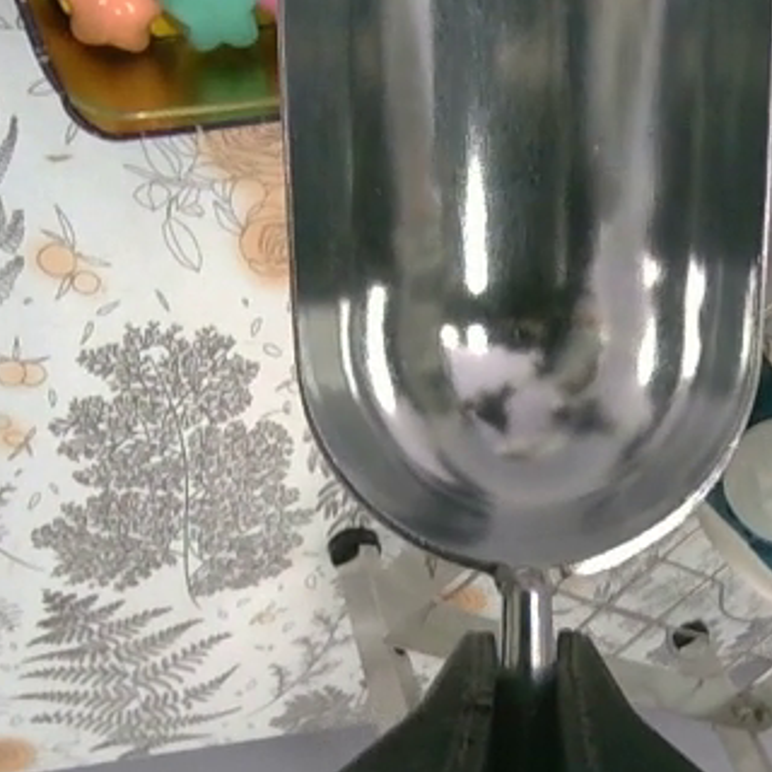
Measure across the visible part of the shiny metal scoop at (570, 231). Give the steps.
True size ≈ 4.9 cm
Endpoints: (293, 231), (763, 231)
Size in the image = 763 - 293 = 470 px
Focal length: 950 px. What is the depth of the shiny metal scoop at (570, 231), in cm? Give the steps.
Distance from the camera = focal length · true size / size in the image = 950 · 4.9 / 470 = 9.9 cm
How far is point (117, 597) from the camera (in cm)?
43.4
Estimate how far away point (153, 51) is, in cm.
23.1
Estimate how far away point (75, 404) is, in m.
0.34
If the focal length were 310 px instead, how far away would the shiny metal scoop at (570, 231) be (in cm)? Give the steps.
Distance from the camera = focal length · true size / size in the image = 310 · 4.9 / 470 = 3.2 cm
